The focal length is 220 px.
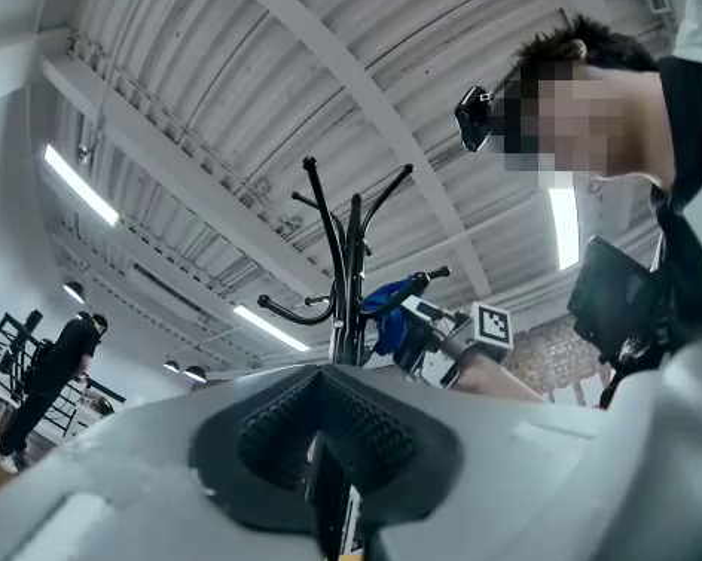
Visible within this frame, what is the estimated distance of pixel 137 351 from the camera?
155.22 inches

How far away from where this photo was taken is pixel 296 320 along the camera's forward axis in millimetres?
333

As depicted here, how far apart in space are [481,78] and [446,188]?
897 mm

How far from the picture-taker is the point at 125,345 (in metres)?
3.741

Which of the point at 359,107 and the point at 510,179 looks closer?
the point at 359,107

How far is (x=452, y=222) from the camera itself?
68.30 inches

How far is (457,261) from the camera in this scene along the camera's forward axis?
239.6 cm

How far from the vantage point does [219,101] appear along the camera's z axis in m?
1.254

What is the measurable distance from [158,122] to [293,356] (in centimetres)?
411.2

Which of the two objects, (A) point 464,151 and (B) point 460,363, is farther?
(A) point 464,151

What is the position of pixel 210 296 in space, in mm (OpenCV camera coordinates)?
(-2234, 311, 3181)

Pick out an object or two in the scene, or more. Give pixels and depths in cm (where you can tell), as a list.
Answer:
- cloth (387, 313)
- pole (351, 281): 35.9 cm

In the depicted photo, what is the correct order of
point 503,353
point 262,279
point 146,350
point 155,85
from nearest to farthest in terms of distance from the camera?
point 503,353, point 155,85, point 262,279, point 146,350

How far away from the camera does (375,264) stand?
8.287 ft

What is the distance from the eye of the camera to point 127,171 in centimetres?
163.8

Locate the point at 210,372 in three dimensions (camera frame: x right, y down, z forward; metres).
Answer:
(-3.519, 2.493, 4.957)

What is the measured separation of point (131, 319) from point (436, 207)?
6.631m

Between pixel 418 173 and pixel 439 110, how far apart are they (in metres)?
0.507
